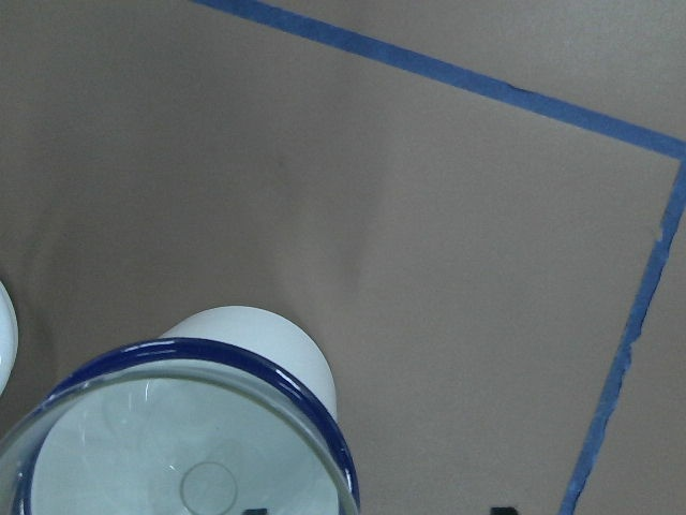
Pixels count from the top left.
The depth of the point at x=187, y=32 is 9.3 inches.
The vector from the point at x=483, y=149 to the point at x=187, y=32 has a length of 6.0 inches.
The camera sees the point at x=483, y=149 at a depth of 9.6 inches.
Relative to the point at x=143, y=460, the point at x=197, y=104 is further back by 3.2 inches.
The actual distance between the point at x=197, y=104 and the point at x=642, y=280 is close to 9.4 inches.
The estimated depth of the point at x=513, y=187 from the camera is 9.7 inches.
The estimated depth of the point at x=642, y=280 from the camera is 9.9 inches.
